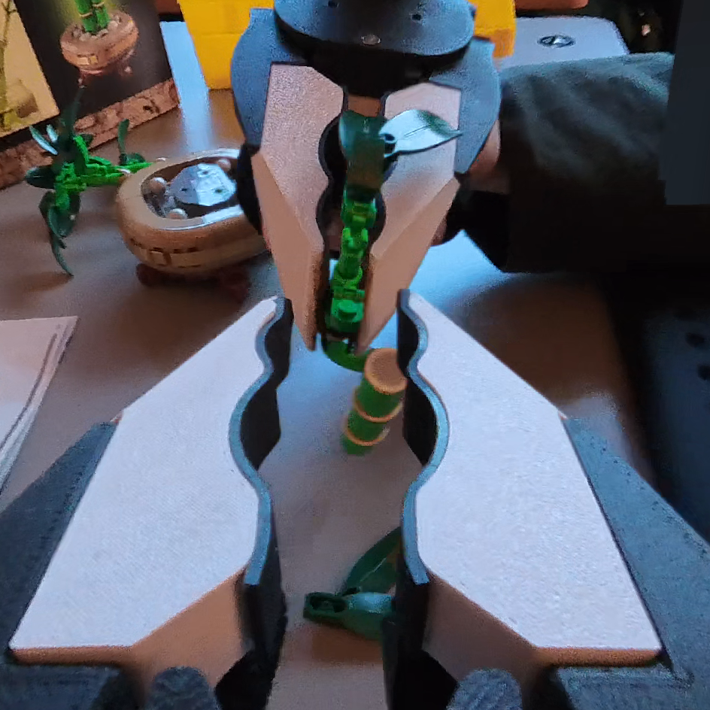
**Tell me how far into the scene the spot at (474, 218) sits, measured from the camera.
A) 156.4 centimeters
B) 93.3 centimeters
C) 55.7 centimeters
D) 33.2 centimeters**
D

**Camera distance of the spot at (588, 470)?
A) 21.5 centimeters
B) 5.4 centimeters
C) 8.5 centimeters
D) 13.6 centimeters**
C

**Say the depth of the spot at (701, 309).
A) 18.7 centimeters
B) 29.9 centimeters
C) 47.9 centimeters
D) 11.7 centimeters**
B

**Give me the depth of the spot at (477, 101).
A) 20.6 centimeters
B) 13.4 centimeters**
A

